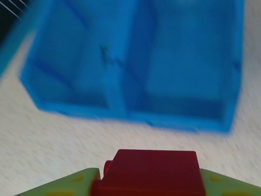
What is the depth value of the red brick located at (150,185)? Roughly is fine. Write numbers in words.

Seven centimetres.

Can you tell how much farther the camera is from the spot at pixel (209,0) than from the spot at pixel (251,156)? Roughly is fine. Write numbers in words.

Six centimetres.

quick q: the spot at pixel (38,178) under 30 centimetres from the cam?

No.

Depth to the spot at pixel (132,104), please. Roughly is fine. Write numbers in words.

Thirty centimetres.

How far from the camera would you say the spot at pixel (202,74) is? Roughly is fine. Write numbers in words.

Thirty-four centimetres.

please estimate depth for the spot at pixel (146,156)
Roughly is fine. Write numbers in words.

Nine centimetres.

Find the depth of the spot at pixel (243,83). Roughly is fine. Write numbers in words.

Thirty-two centimetres.

